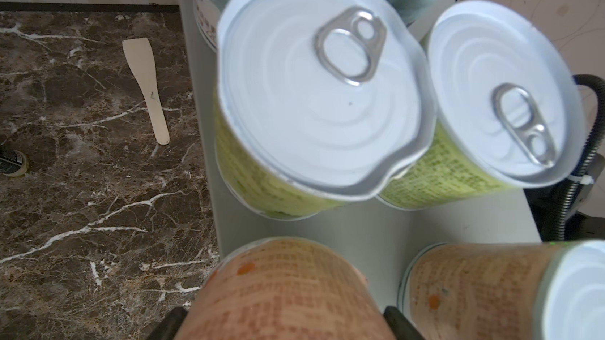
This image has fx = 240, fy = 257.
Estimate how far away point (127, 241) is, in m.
0.412
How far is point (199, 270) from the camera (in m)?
0.430
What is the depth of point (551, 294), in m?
0.078
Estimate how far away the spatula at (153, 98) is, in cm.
46.3
